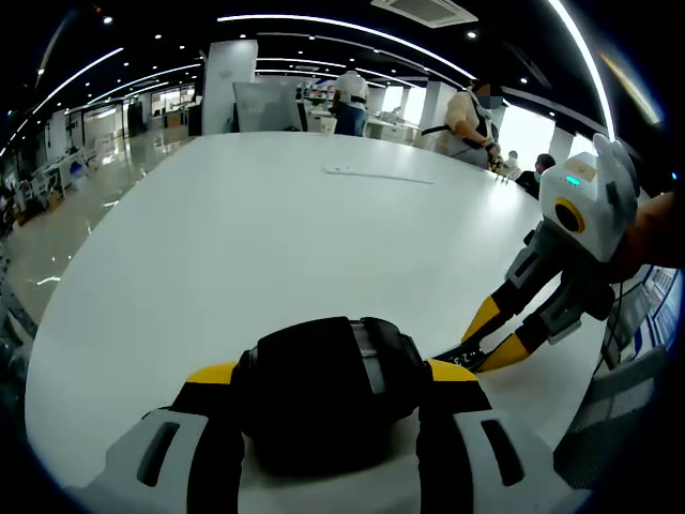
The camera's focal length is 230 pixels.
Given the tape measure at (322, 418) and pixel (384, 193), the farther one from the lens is pixel (384, 193).
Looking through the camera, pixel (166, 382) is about 11.3 centimeters away.
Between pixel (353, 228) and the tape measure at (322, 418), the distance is 26.5 centimeters.
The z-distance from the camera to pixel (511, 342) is 12.7 centimeters.
